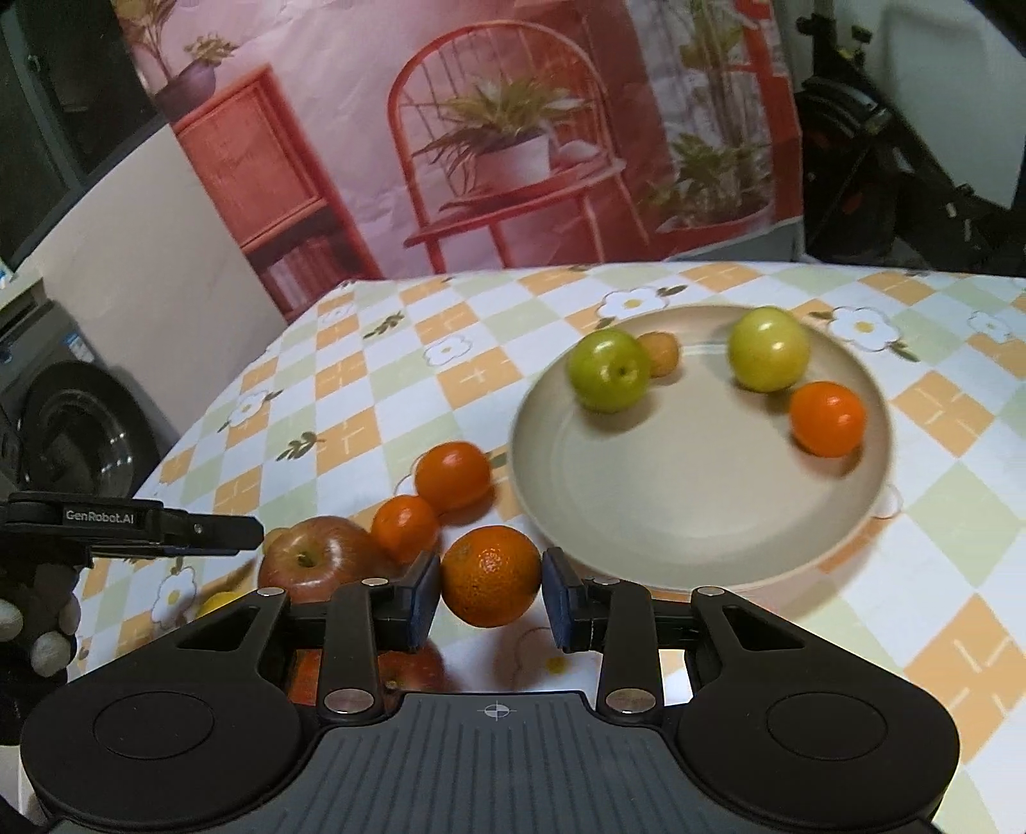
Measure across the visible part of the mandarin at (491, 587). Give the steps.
Real size ≈ 3.2 cm
Edge pixels: (488, 526), (494, 627)
Size in the image = √((494 - 488)² + (627 - 526)²) = 101 px
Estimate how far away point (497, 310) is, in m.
0.42
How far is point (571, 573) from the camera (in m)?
0.12
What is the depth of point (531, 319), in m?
0.39
